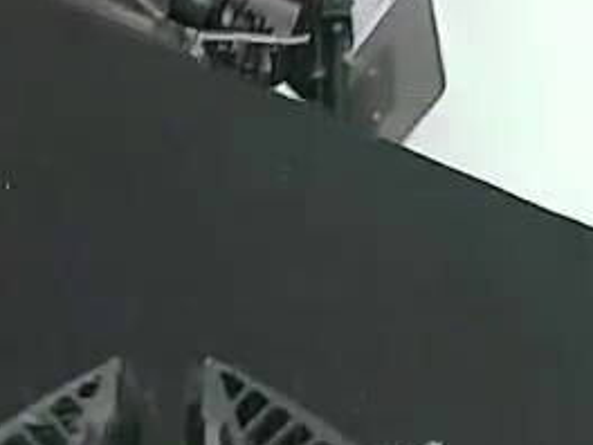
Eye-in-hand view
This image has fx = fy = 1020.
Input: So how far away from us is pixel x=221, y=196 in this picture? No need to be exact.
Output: 41 centimetres.
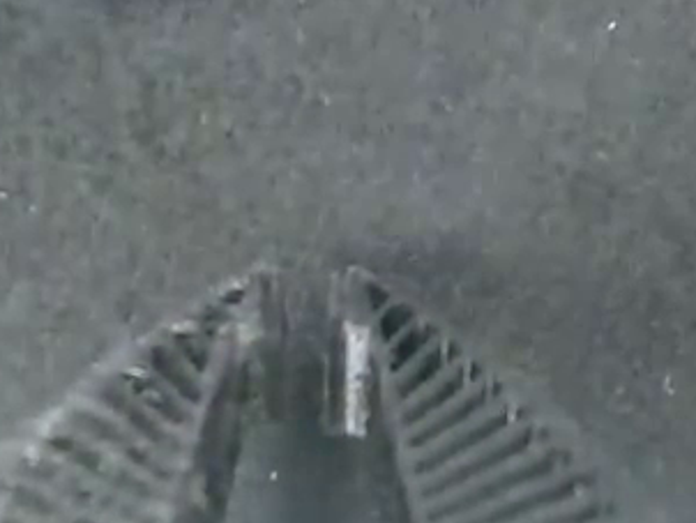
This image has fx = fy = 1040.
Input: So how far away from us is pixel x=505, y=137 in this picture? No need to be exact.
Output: 15 centimetres.
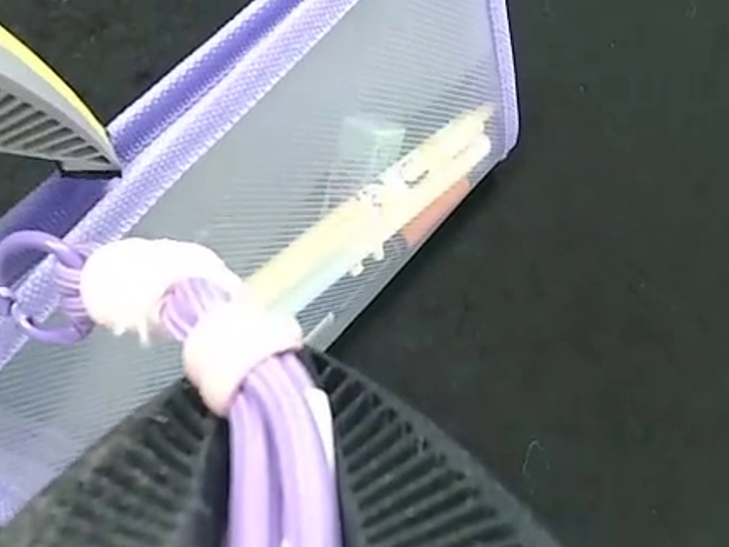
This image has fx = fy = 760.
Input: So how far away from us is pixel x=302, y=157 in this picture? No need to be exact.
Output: 22 centimetres.
